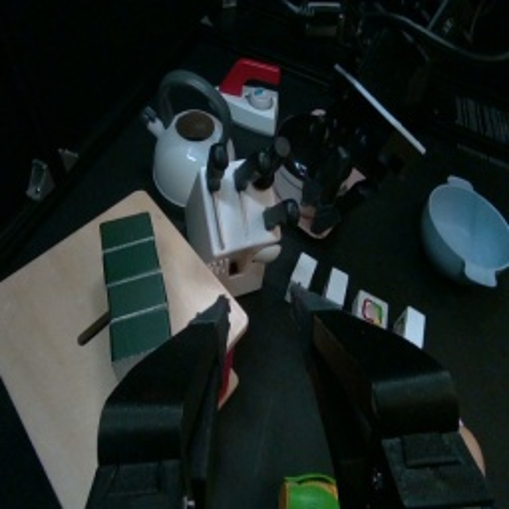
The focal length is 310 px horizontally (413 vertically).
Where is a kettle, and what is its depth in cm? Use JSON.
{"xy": [189, 152], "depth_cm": 40.8}
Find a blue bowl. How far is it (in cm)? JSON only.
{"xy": [468, 219], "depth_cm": 48.7}
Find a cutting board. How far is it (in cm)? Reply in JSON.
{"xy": [56, 327], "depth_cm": 23.0}
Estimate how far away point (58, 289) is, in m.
0.24
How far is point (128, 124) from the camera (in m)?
0.51
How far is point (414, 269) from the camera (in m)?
0.45
